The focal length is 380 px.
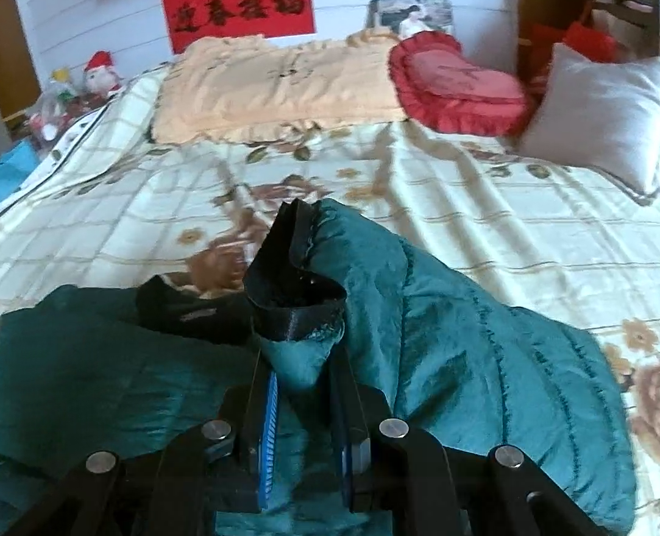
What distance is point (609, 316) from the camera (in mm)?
329

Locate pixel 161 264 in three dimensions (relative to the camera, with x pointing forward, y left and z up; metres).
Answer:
(0.453, 0.217, 0.004)

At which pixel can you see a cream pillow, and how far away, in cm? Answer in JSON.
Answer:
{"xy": [279, 91], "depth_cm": 85.5}

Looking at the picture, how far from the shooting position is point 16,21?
84.9cm

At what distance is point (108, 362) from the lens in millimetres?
270

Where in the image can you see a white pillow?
[608, 116]

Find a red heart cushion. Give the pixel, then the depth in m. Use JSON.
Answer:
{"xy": [462, 85], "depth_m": 0.784}

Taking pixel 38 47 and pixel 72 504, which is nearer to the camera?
pixel 72 504

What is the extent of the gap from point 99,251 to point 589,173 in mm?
819

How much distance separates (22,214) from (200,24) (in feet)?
2.695

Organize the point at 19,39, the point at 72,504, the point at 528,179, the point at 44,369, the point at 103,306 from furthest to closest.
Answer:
the point at 19,39, the point at 528,179, the point at 103,306, the point at 44,369, the point at 72,504

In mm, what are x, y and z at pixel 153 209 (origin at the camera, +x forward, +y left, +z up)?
(559, 285, 96)

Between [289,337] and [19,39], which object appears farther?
[19,39]

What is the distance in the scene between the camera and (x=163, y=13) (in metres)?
0.948

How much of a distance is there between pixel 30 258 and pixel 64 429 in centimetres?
43.6

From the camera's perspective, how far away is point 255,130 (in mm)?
871

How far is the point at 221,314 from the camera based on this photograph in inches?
13.19

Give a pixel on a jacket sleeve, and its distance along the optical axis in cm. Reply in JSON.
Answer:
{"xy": [297, 359], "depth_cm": 10.0}

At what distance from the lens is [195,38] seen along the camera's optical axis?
1.020 metres

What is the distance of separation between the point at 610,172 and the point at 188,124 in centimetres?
97.2

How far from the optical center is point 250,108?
0.861 meters
